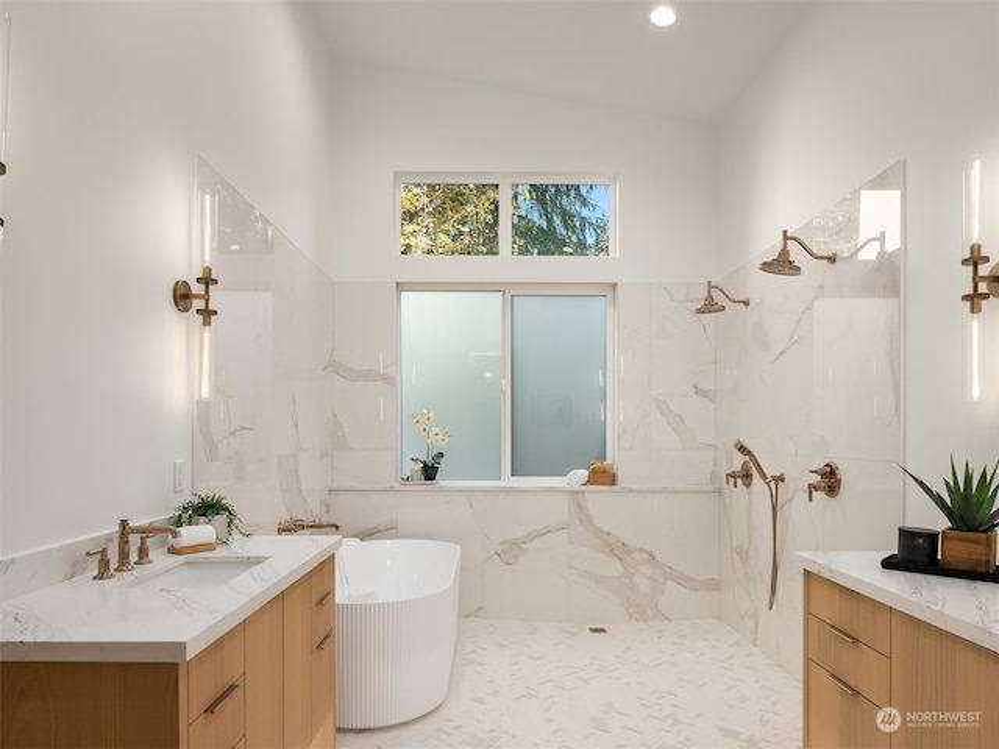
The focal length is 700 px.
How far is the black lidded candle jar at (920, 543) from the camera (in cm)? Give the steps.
Edges: (897, 545), (939, 545)
Actual span: about 11.0 cm
Span in the image = 939 - 897 = 42 px
Distance from the camera = focal length * actual span / span in the image = 700 * 11.0 / 42 = 183.3 cm
